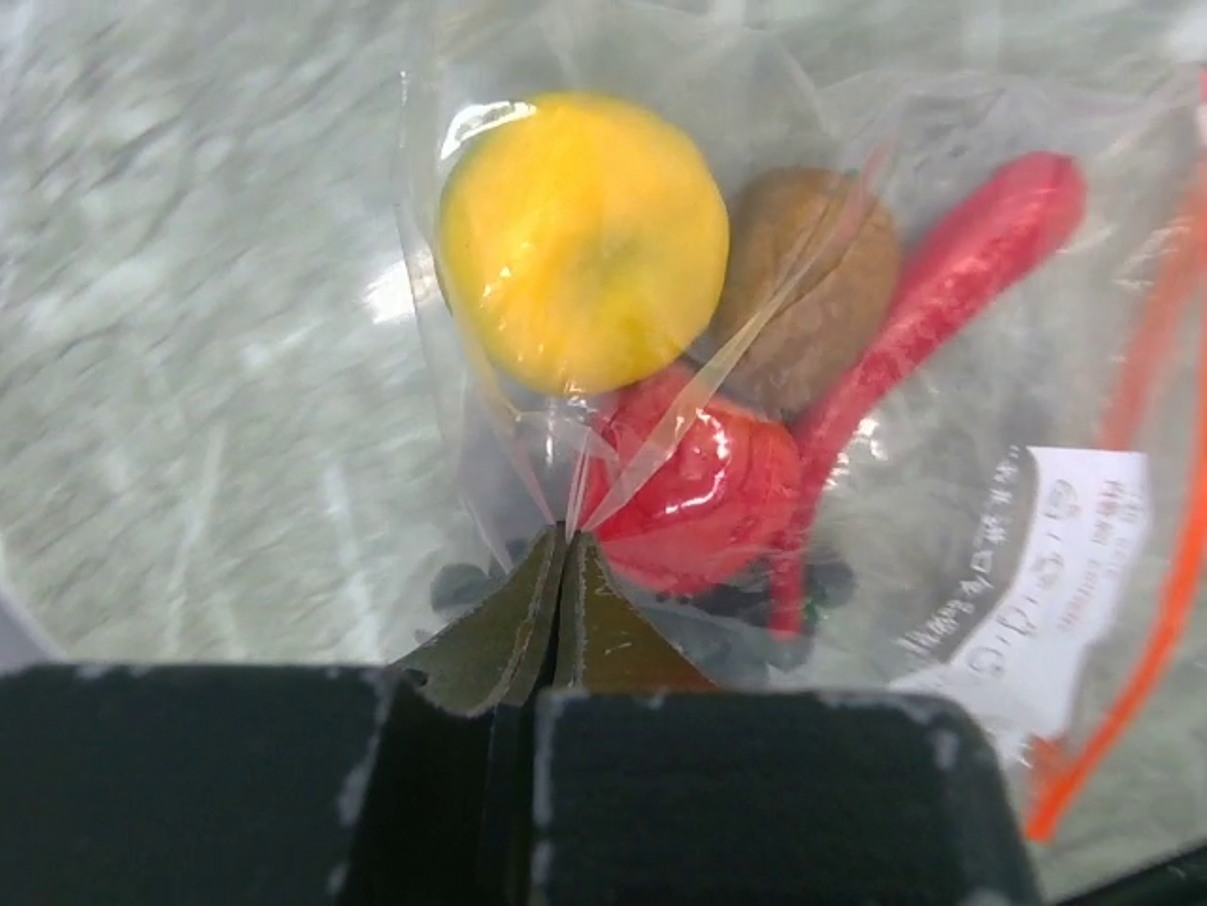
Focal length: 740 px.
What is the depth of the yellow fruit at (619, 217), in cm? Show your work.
Physical size ≈ 7.4 cm
Opposite edges: (467, 327), (703, 157)
Size in the image = √((703 − 467)² + (327 − 157)²) = 291 px
Depth = focal length × physical size ÷ size in the image = 740 × 7.4 ÷ 291 = 18.8 cm
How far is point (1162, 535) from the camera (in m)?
0.268
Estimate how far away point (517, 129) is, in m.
0.175
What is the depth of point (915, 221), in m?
0.228
